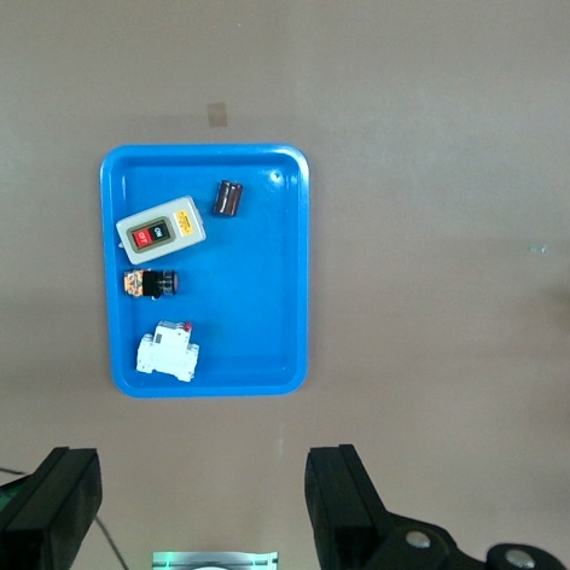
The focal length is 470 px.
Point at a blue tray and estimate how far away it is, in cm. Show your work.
Position in the image: (242, 295)
Edges: (204, 145), (206, 395)
Span in the image = sqrt((206 - 204)^2 + (395 - 145)^2) = 250 px
Actual span ≈ 32.9 cm
Distance from the camera = focal length * actual span / span in the image = 470 * 32.9 / 250 = 61.9 cm
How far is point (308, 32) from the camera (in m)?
0.588
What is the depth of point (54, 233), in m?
0.624
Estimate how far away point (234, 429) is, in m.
0.683
